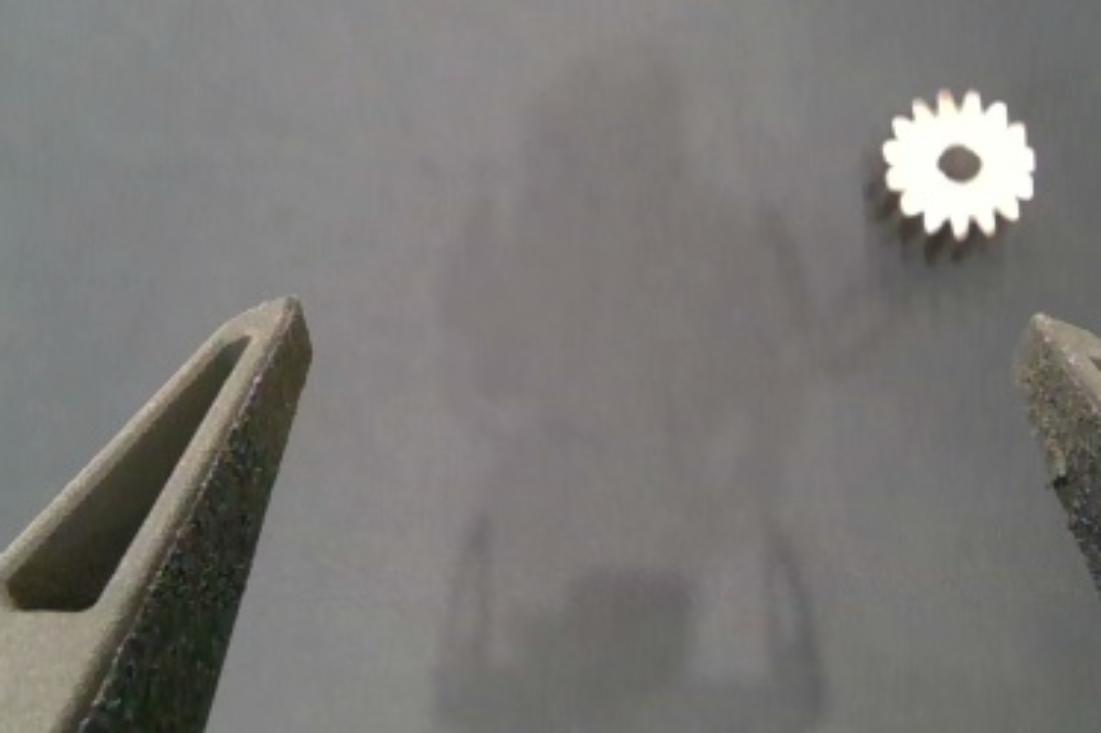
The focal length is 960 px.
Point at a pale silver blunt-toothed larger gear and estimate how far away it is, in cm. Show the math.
Position in the image: (958, 151)
Endpoints: (893, 191), (1025, 139)
Size in the image = sqrt((1025 - 893)^2 + (191 - 139)^2) = 142 px
Actual size ≈ 4.9 cm
Distance = focal length * actual size / size in the image = 960 * 4.9 / 142 = 33.1 cm
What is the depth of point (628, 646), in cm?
32.7
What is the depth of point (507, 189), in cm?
36.1
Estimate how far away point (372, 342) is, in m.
0.35
